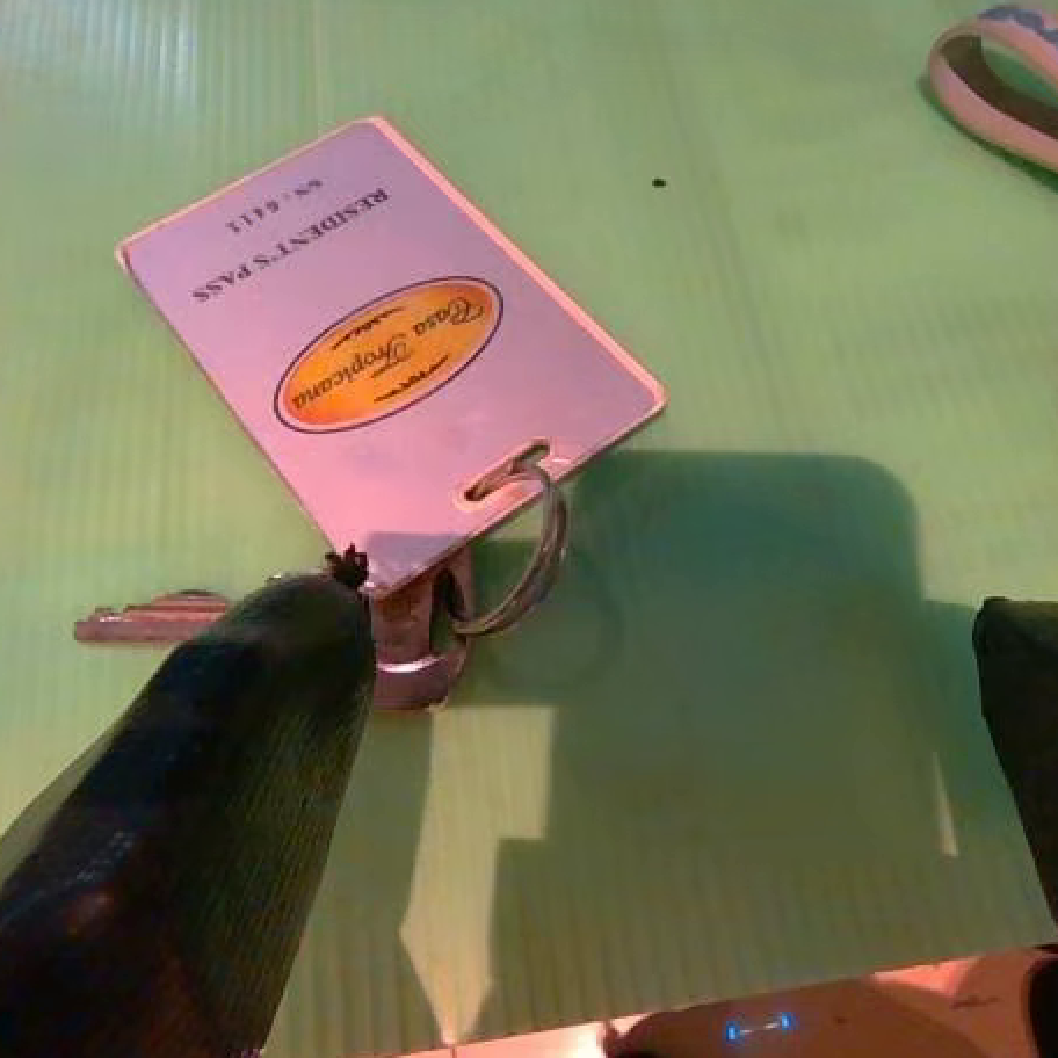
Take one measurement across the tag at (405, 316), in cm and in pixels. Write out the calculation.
True span ≈ 5.0 cm
Edges: (248, 433), (509, 239)
Span in pixels = sqrt((509 - 248)^2 + (433 - 239)^2) = 325 px
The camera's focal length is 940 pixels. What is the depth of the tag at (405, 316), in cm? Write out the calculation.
Distance from the camera = focal length * true span / span in pixels = 940 * 5.0 / 325 = 14.5 cm
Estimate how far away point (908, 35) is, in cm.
16.2
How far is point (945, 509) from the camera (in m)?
0.127
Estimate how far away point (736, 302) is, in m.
0.141
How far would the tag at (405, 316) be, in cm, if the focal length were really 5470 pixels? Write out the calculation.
Distance from the camera = focal length * true span / span in pixels = 5470 * 5.0 / 325 = 84.2 cm
